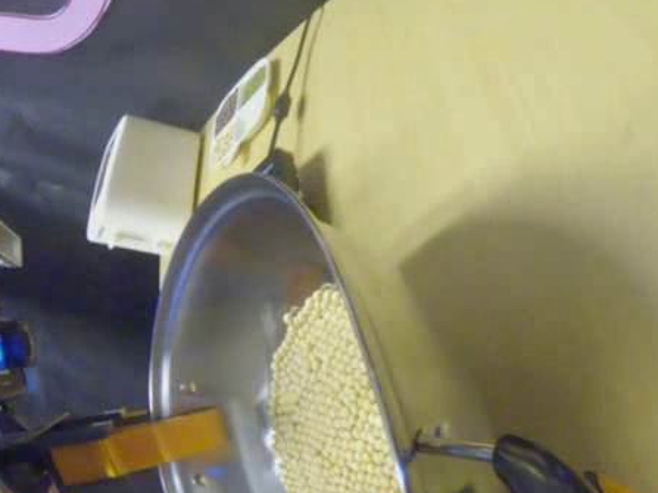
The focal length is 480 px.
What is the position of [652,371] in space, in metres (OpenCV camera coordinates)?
(0.159, 0.071, 0.186)

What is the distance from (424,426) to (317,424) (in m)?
0.156

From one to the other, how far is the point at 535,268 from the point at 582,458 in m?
0.131

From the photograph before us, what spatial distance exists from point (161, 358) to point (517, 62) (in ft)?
1.145

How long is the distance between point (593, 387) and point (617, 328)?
1.56 inches

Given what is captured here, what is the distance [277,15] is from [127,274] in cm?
66.6

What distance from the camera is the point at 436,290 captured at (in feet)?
1.051

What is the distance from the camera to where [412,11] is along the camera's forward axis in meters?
0.449

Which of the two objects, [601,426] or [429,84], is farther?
[429,84]

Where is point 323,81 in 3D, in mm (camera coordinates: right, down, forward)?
(-21, -222, 541)

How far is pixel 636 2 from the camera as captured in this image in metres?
0.243

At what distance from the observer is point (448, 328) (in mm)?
303

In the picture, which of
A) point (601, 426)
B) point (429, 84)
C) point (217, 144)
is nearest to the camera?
point (601, 426)

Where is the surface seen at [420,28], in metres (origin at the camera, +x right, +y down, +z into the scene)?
(0.070, -0.251, 0.427)

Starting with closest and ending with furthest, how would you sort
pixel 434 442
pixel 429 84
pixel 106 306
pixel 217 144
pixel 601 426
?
pixel 434 442, pixel 601 426, pixel 429 84, pixel 217 144, pixel 106 306

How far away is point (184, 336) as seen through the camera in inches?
11.66

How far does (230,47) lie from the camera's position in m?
0.693

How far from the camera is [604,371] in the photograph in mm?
208

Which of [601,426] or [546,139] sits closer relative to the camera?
[601,426]

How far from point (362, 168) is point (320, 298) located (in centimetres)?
21.1

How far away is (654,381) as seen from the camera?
0.604ft

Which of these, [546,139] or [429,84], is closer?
[546,139]

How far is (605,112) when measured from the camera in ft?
0.801
